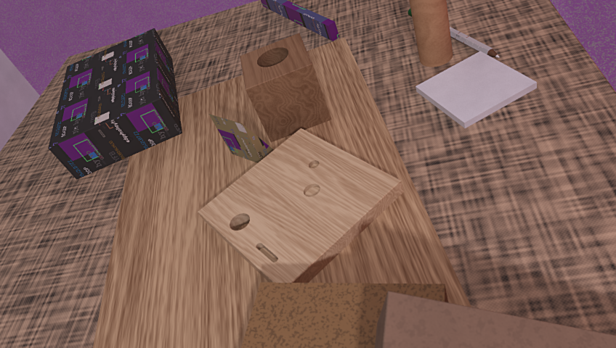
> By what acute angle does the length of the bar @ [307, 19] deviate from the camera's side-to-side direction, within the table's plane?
58°.
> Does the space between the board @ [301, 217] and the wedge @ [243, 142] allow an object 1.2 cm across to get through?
No.
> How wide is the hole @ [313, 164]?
0.9 cm.
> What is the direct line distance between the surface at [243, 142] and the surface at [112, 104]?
17.0 cm.
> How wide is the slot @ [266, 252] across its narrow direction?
0.5 cm.
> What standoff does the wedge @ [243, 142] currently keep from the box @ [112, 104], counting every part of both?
8.1 cm.
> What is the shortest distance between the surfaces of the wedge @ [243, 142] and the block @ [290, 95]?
0.8 cm.
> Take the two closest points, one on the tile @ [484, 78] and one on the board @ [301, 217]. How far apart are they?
7.8 cm.
